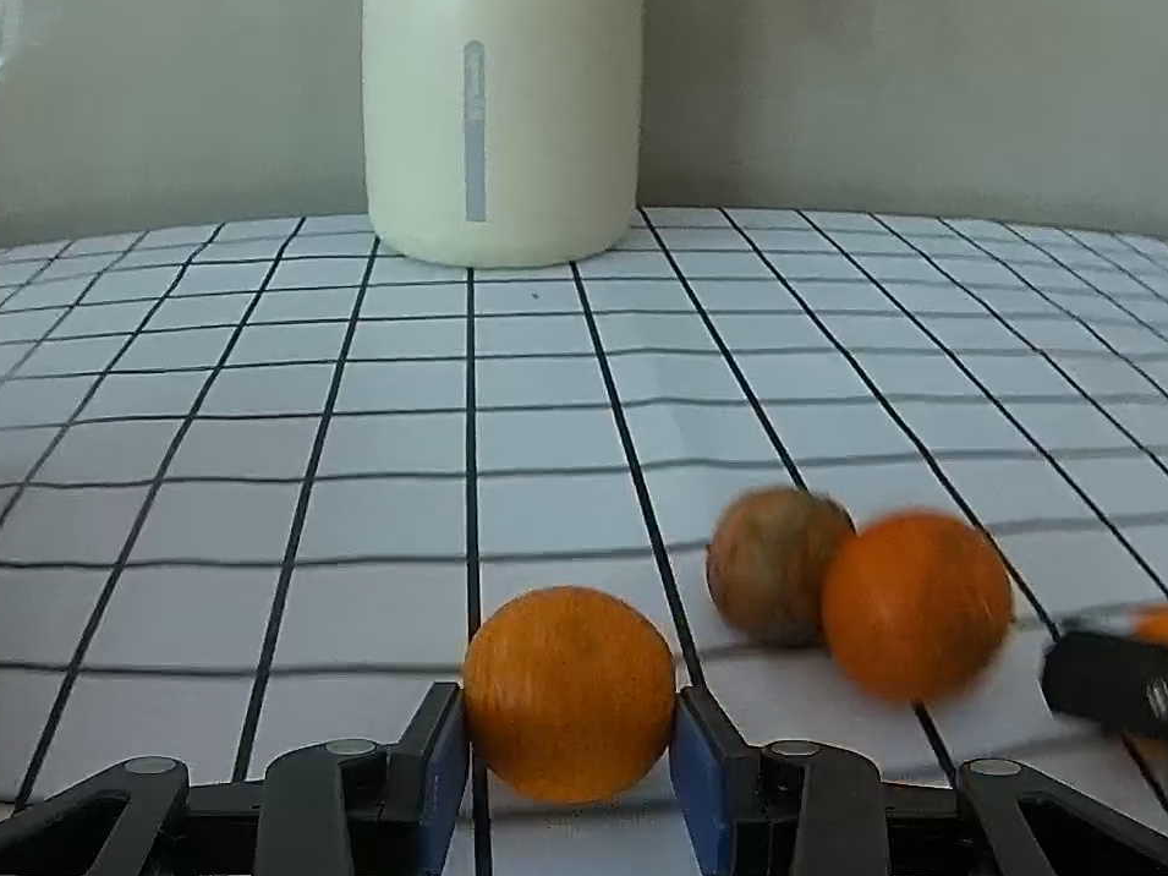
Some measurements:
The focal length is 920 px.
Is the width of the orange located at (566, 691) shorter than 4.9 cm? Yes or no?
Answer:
Yes.
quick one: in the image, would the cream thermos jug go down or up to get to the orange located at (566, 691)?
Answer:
down
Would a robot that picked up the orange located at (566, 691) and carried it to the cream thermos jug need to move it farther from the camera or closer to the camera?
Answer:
farther
